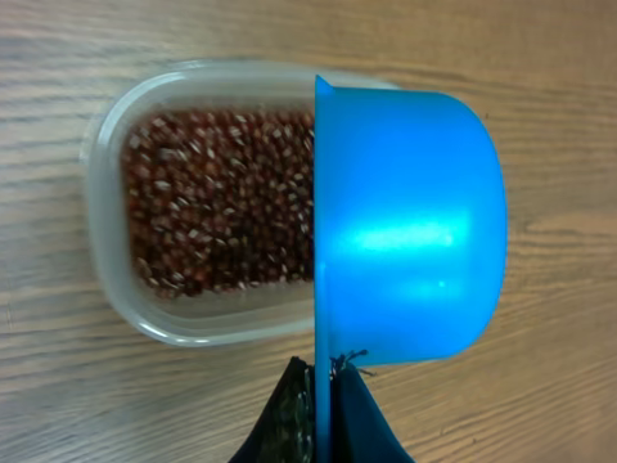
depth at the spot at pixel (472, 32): 307 mm
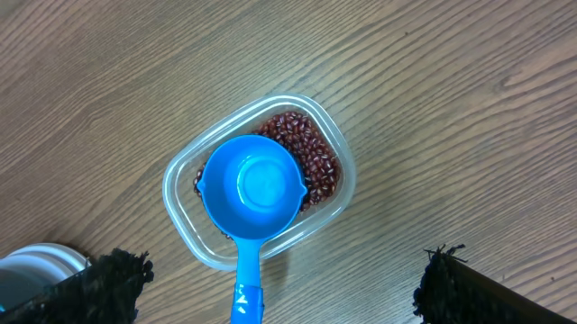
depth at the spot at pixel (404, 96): 295 mm
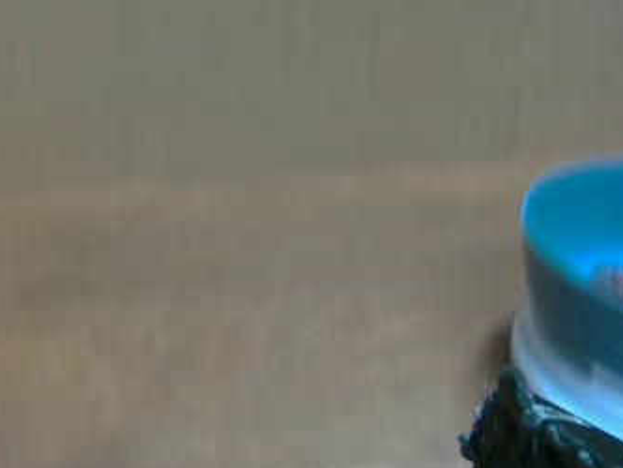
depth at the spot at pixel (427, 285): 430 mm
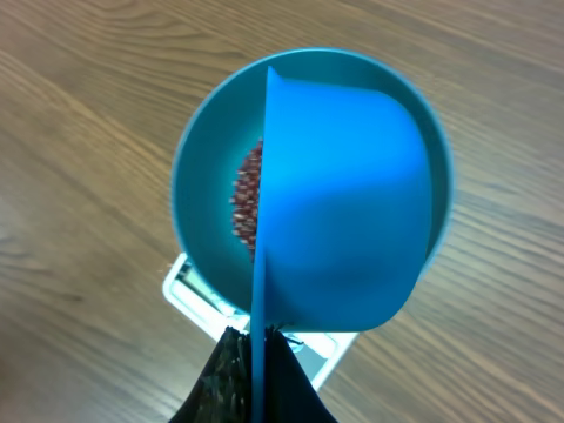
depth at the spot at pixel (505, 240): 292 mm
